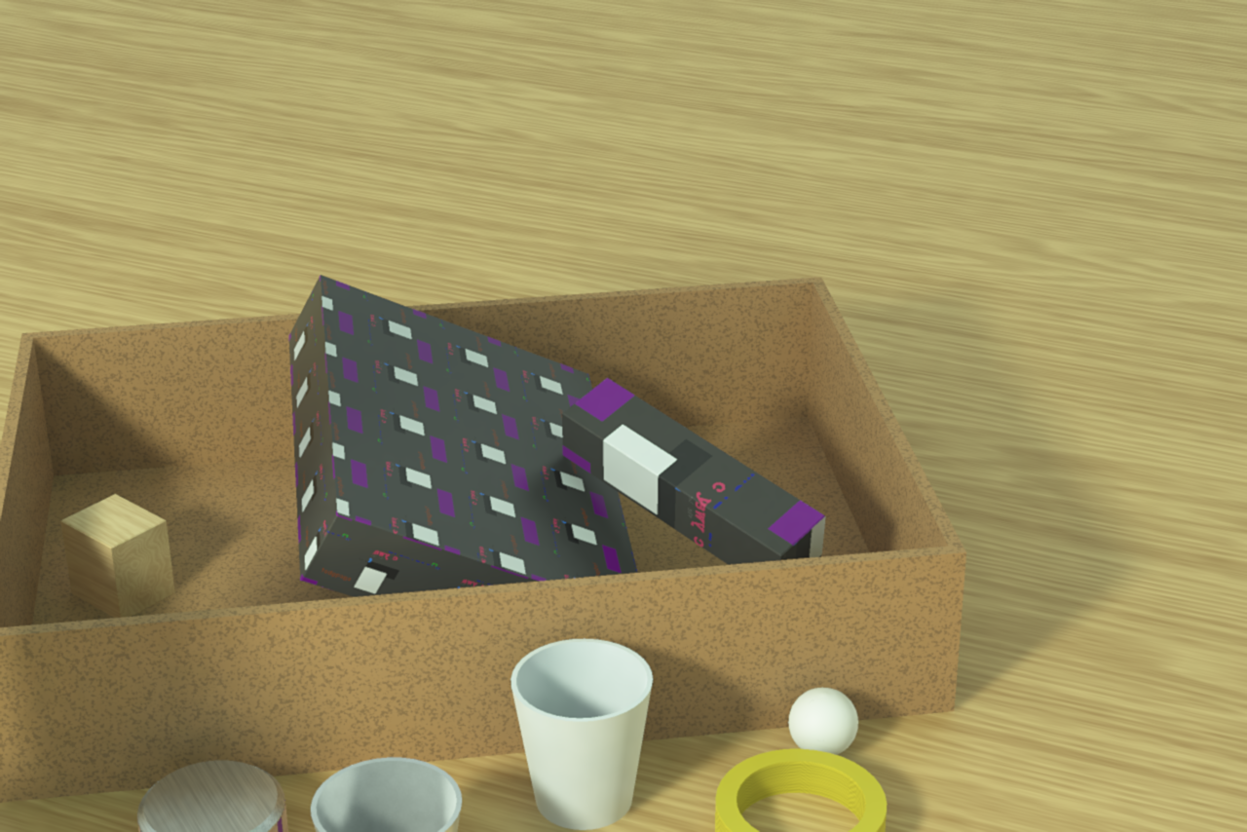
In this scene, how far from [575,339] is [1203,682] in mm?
535

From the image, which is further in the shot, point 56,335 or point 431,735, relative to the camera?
point 56,335

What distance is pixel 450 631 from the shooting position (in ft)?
4.451

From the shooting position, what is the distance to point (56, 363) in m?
1.662

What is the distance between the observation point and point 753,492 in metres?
1.451

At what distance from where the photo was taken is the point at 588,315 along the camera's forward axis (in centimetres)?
170.8

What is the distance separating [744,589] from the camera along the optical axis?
137.4cm

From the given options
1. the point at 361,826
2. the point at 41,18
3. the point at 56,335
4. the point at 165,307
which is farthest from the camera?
the point at 41,18

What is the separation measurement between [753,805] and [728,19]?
1.442 metres

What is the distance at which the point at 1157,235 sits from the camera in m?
2.085

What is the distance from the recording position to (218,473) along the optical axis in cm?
170.7

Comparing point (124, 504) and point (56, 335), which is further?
point (56, 335)

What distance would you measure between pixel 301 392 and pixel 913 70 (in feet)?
3.802

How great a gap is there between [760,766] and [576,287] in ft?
2.387

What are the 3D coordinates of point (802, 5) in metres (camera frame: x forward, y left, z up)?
(2.668, -0.211, 0.486)

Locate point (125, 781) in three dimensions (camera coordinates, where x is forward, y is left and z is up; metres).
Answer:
(1.374, 0.303, -0.223)

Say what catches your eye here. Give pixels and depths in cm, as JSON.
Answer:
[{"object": "ball", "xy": [823, 721], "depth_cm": 137.6}, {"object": "cup", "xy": [583, 751], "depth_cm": 130.2}]

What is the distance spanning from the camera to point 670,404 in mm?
1755
